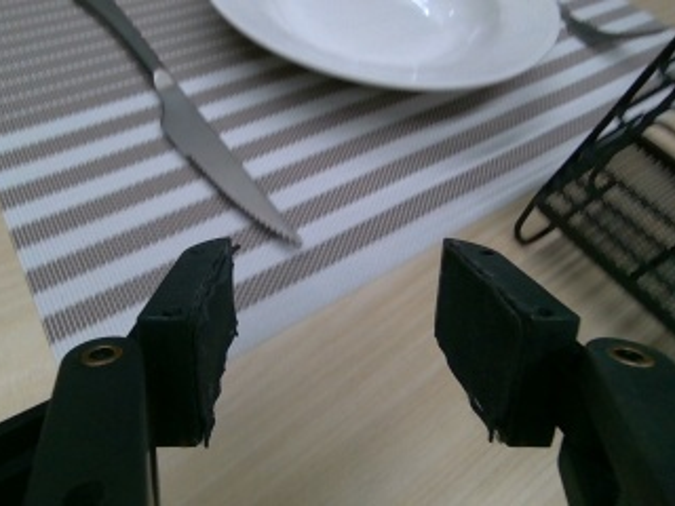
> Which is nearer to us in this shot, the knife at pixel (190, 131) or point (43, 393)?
point (43, 393)
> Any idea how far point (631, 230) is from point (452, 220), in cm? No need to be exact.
8 cm
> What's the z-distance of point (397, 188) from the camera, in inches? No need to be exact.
9 in
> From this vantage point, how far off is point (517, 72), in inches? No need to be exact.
9 in
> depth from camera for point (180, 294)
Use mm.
78 mm
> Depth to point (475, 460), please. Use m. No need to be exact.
0.16 m
